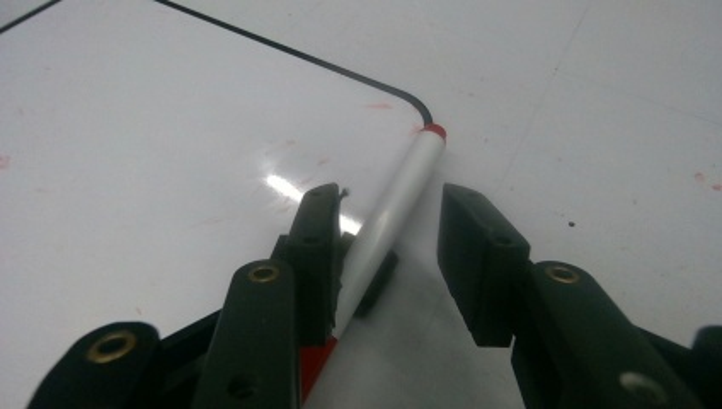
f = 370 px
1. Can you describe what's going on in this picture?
A black two-fingered gripper reaches over a glossy white surface, with a white and red marker-like object between its fingers. A dark line runs across the surface and curves to meet the object's red end. Faint reddish marks and a bright reflection are also visible on the surface.
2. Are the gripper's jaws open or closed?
Open
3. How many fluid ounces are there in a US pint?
There are 16 US fluid ounces in a US pint.
4. I'd like the distance from the camera to the spot at (697, 292). No need to be exact.
114 mm
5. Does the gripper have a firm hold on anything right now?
No, its jaws are apart on either side of a white and red pen-like object, without clamping it.
